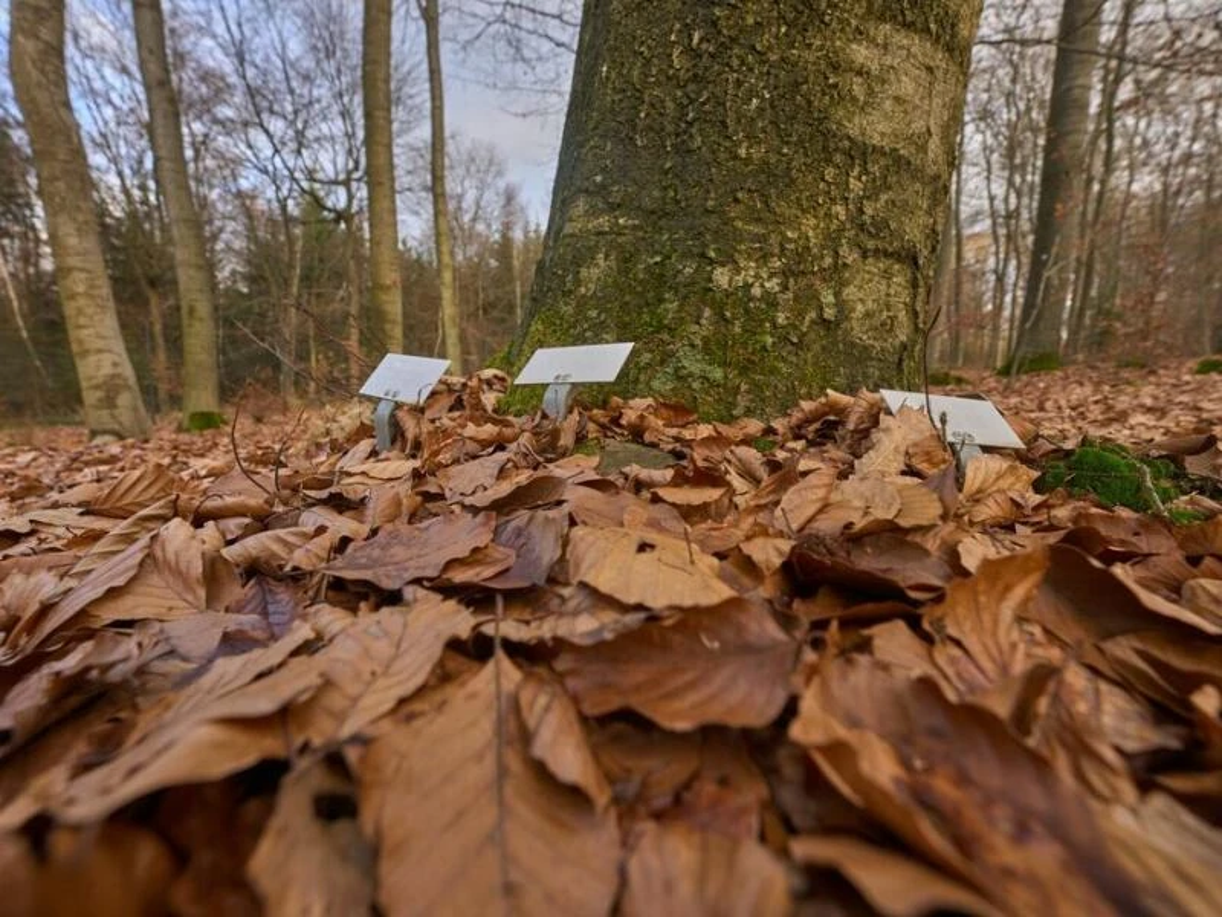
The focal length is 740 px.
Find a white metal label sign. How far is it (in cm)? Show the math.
Pixel: (961, 417)
Opposite edges: (883, 390), (1022, 442)
Apparent size = √((1022 - 883)² + (442 - 390)²) = 148 px
Physical size ≈ 9.9 cm
Depth = focal length × physical size / apparent size = 740 × 9.9 / 148 = 49.5 cm
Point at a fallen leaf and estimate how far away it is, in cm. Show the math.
Pixel: (689, 670)
Opposite edges: (564, 679), (793, 661)
Apparent size = √((793 - 564)² + (679 - 661)²) = 230 px
Physical size ≈ 8.0 cm
Depth = focal length × physical size / apparent size = 740 × 8.0 / 230 = 25.7 cm
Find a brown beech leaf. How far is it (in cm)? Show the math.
Pixel: (199, 732)
Opposite edges: (58, 818), (315, 662)
Apparent size = √((315 - 58)² + (818 - 662)²) = 301 px
Physical size ≈ 9.4 cm
Depth = focal length × physical size / apparent size = 740 × 9.4 / 301 = 23.1 cm
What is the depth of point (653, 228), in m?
0.591
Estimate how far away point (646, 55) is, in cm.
59.0
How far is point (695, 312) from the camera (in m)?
0.584
